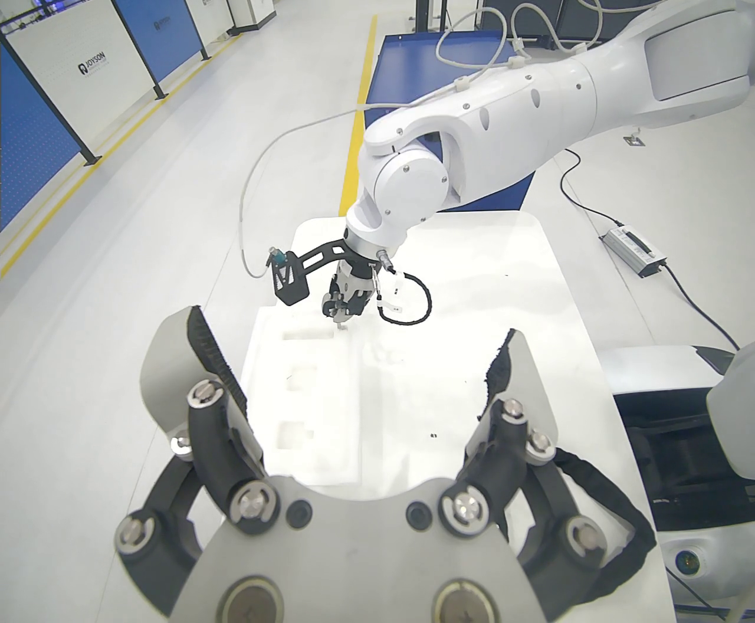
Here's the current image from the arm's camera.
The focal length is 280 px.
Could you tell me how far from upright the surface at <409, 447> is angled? around 90 deg
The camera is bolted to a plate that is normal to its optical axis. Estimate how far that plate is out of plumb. around 56 deg
